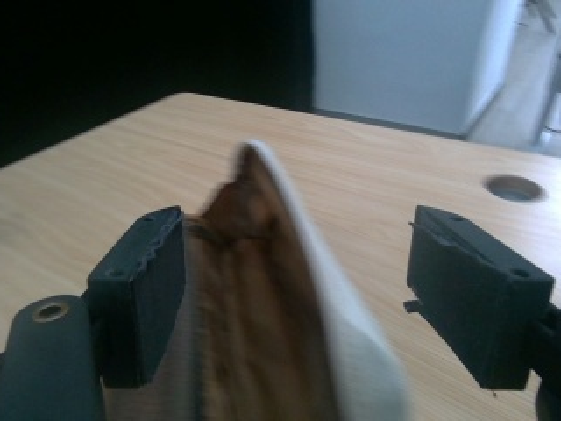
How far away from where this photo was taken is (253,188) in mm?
275

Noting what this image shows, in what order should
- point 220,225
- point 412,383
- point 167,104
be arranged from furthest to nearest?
point 167,104 → point 220,225 → point 412,383

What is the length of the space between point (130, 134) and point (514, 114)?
2051mm

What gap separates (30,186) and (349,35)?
171.6cm

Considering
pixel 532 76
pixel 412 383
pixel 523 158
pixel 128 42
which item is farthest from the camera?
pixel 532 76

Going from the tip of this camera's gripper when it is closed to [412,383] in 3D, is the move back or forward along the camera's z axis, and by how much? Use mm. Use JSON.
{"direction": "forward", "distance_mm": 108}

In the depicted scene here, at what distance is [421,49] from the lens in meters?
1.71

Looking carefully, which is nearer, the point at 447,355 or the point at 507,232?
the point at 447,355

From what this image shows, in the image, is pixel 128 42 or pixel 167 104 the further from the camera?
pixel 128 42

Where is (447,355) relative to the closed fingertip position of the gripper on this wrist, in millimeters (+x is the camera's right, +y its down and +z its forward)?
(97, 81, 121)

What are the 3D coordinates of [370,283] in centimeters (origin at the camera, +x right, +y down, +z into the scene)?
(6.7, 5.4, 28.6)

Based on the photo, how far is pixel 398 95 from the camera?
1.85 m

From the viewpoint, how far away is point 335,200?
37.7 cm

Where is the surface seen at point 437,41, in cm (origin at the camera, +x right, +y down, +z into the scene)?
(67.4, -73.0, 166.3)

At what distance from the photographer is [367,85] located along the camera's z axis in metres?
1.90

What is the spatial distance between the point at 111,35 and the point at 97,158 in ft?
1.61

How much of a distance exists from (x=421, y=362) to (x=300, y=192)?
0.681ft

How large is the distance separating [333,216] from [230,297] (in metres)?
0.14

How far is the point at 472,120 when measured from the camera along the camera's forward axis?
190.0 centimetres

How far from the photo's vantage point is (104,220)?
374mm

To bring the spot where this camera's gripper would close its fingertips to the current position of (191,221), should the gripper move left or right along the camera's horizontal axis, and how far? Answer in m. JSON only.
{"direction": "left", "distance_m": 0.070}

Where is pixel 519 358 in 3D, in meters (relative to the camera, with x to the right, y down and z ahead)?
(0.044, 0.027, 0.071)

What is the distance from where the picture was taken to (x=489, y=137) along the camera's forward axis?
70.86 inches

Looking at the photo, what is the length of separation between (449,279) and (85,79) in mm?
889

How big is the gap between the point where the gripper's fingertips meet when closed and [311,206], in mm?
261

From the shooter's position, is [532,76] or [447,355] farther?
[532,76]

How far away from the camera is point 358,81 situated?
6.276ft
